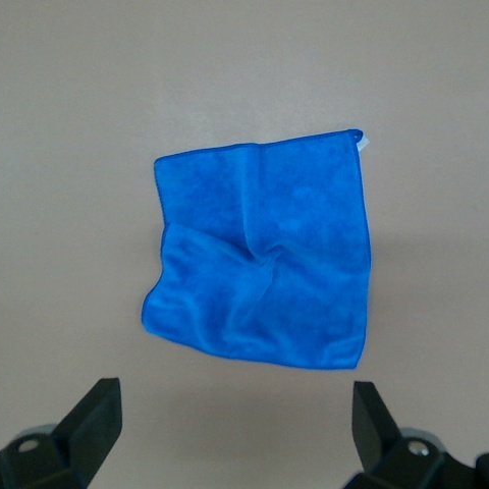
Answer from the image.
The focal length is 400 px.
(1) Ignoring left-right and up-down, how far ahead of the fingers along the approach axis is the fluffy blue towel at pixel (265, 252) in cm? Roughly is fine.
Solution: 30 centimetres.
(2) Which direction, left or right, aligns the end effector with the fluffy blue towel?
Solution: Right.
